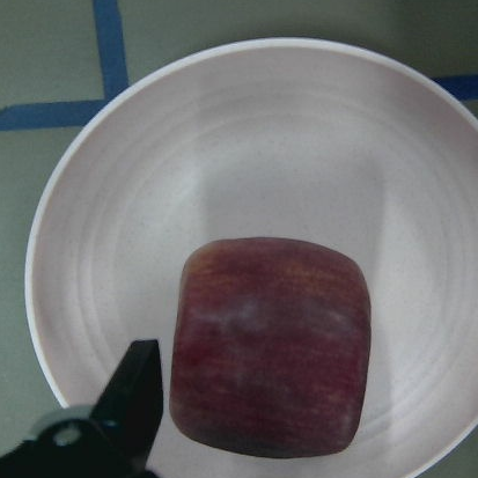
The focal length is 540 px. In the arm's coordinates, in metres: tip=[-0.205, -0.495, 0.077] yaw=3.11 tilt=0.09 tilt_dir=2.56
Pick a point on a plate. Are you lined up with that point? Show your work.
Plate: pixel (286, 144)
Spot straight below the gripper: (322, 353)
Offset right in the picture ~ -0.006 m
Offset up in the picture ~ 0.054 m
Picture right, in the arm's axes = (cos(yaw), sin(yaw)) = (cos(3.11), sin(3.11)) = (-1.000, 0.032)
Picture up, in the arm's axes = (-sin(yaw), cos(yaw)) = (-0.032, -1.000)
Move = offset right * picture right + offset up * picture up = -0.006 * (-1.000, 0.032) + 0.054 * (-0.032, -1.000) = (0.004, -0.054) m
Target = tip + move = (-0.205, -0.495) + (0.004, -0.054) = (-0.201, -0.549) m
Length of the move = sqrt(0.004**2 + (-0.054)**2) = 0.054 m
Lined up (within 0.02 m)? 0.054 >= 0.02, so no
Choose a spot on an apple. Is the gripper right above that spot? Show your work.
Apple: pixel (269, 363)
Spot straight below the gripper: (322, 353)
Offset right in the picture ~ -0.016 m
Offset up in the picture ~ -0.003 m
Picture right, in the arm's axes = (cos(yaw), sin(yaw)) = (cos(3.11), sin(3.11)) = (-1.000, 0.032)
Picture up, in the arm's axes = (-sin(yaw), cos(yaw)) = (-0.032, -1.000)
Move = offset right * picture right + offset up * picture up = -0.016 * (-1.000, 0.032) + (-0.003) * (-0.032, -1.000) = (0.016, 0.002) m
Target = tip + move = (-0.205, -0.495) + (0.016, 0.002) = (-0.189, -0.493) m
Length of the move = sqrt(0.016**2 + 0.002**2) = 0.016 m
Lined up (within 0.02 m)? 0.016 < 0.02, so yes
